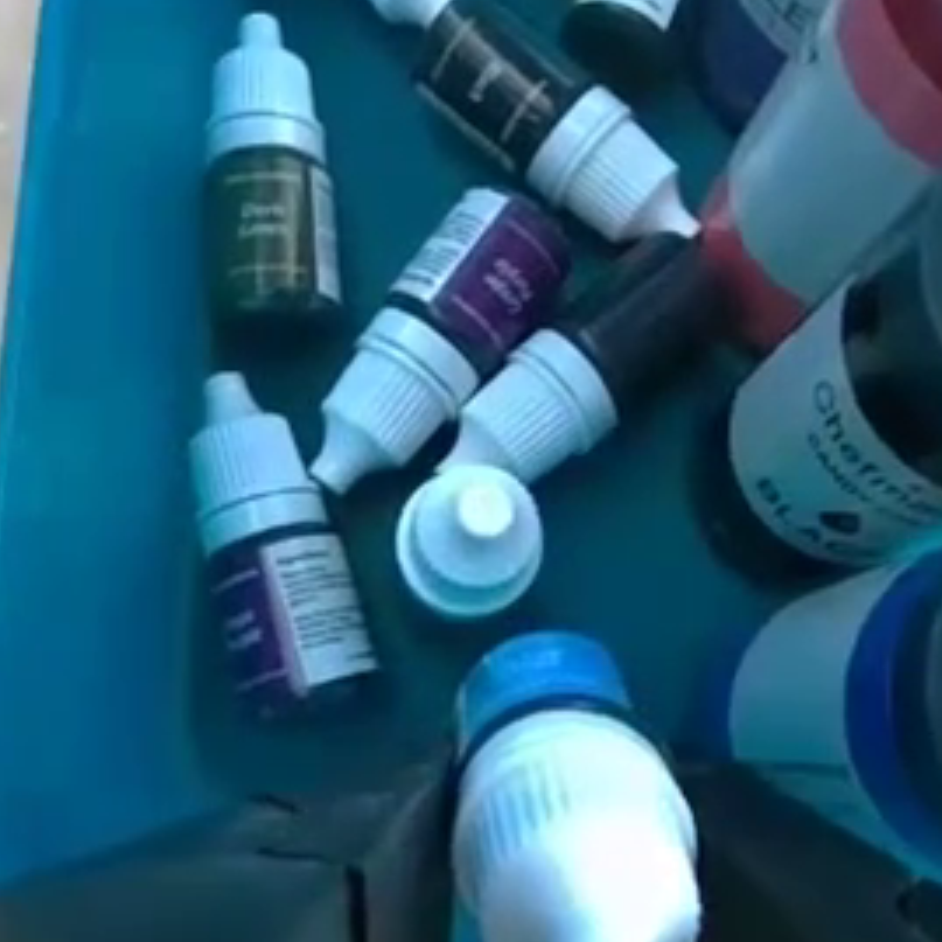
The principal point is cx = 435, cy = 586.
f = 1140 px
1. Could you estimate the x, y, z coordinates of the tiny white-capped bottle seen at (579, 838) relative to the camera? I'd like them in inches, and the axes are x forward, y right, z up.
[3.2, 0.3, -0.7]
